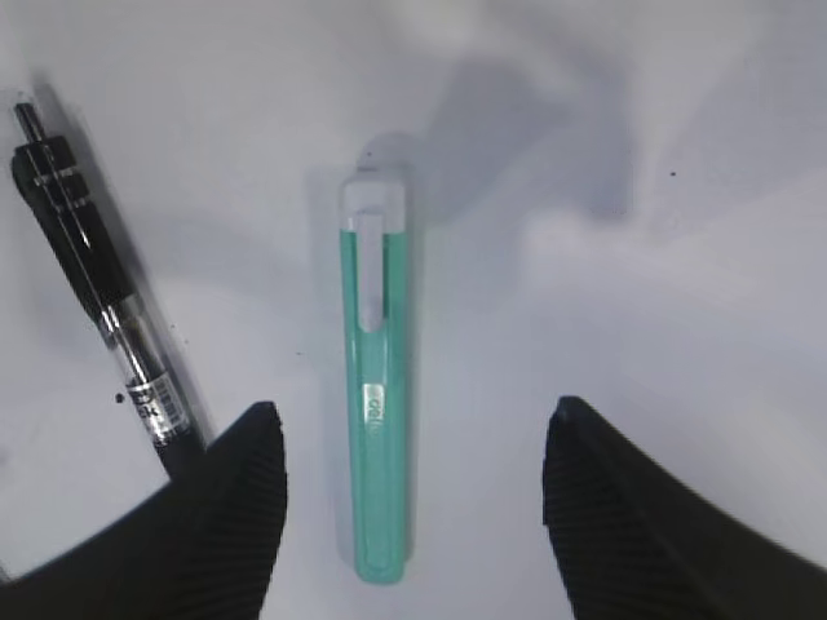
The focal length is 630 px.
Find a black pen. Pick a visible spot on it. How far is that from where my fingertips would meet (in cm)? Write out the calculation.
Where the fingertips would meet: at (409, 418), depth ≈ 12.1 cm
Black pen: at (49, 181), depth ≈ 15.1 cm
Ahead = object depth − fingertip depth = 15.1 − 12.1 = 3.0 cm
Right of the fingertips ≈ -8.5 cm
Down from the fingertips ≈ -5.0 cm
Distance = √(ahead² + right² + down²) = √(3.0² + (-8.5)² + (-5.0)²) = 10.3 cm
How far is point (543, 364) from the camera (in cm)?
16.7
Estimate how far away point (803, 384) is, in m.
0.16
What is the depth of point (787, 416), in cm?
16.5
